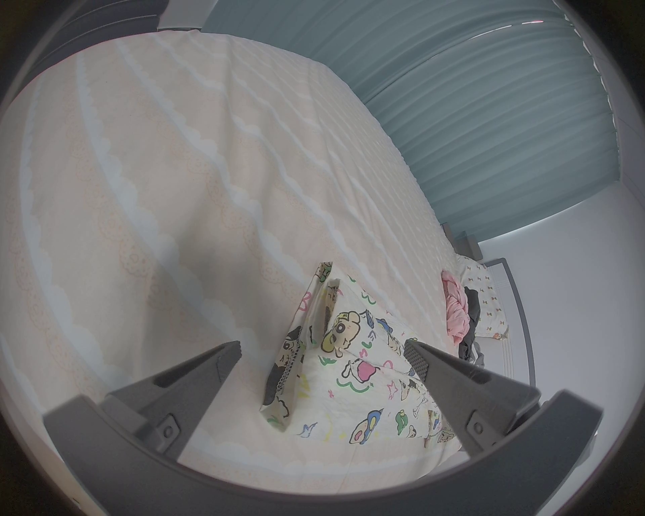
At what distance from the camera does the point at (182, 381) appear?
about 4.1 centimeters
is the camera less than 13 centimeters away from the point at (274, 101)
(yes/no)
no
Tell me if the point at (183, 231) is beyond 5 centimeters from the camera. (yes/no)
yes
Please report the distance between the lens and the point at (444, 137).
about 94.2 centimeters
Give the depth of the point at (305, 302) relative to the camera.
about 15.7 centimeters
